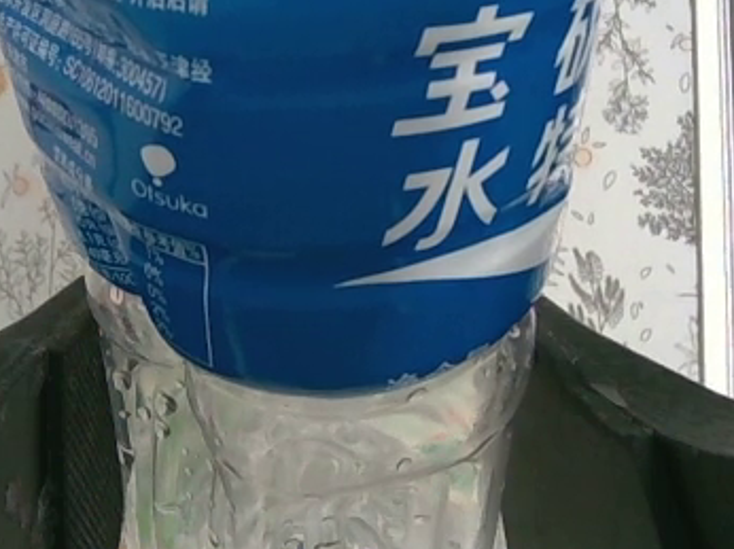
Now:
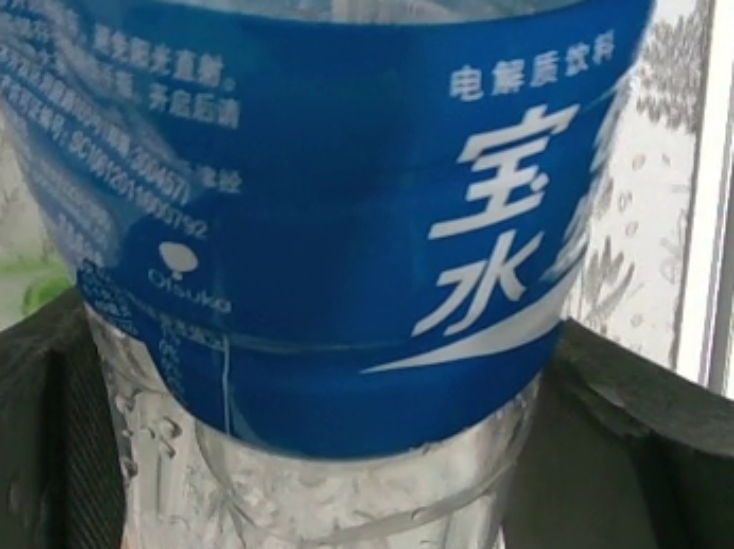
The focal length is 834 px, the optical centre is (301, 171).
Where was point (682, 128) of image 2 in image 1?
[682, 239]
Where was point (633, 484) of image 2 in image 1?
on the gripper
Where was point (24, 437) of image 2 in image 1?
on the gripper
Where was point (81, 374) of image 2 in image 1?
on the gripper
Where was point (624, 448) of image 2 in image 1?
on the gripper
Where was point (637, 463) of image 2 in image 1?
on the gripper
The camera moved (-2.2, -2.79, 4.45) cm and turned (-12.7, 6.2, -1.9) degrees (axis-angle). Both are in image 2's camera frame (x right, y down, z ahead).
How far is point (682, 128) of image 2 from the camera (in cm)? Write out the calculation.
Match in image 1: (682, 239)
Lens distortion: small
Without the rotation = (682, 239) rotated by (12.7, -6.2, 1.9) degrees = (580, 65)
Disparity in x = 580 - 682 = -102 px
Pixels from centre = 580 - 301 = 279 px
Depth = (focal length × move right - pixels from centre × move ahead) / disparity = (834 × (-2.2) - 279 × 4.45) / (-102) = (-1834.8 - 1241.55) / (-102) = -3076.35 / (-102) = 30.2 cm
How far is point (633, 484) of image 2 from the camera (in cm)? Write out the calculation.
Match in image 1: it moves with the camera, so can't triangulate
Depth by eye ≈ 7.0 cm
